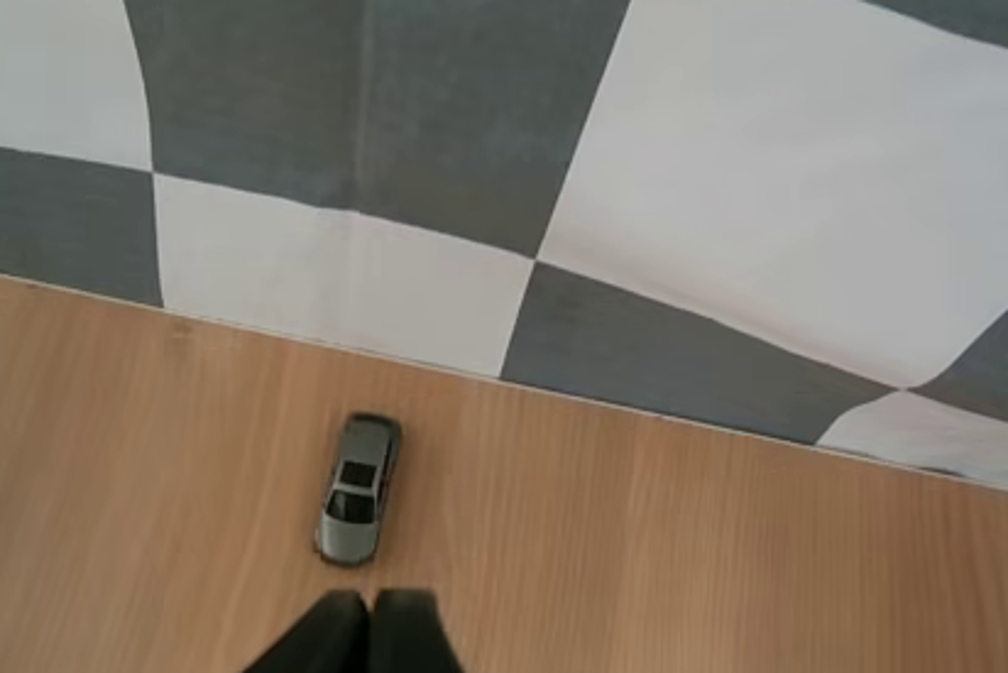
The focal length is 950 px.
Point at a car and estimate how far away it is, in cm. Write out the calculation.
Location: (370, 436)
Opposite edges: (340, 563), (376, 418)
Apparent span = sqrt((376 - 340)^2 + (563 - 418)^2) = 149 px
Physical span: about 6.3 cm
Depth = focal length * physical span / apparent span = 950 * 6.3 / 149 = 40.2 cm
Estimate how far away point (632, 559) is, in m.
0.424
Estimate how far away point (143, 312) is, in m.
0.432
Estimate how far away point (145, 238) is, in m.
0.401
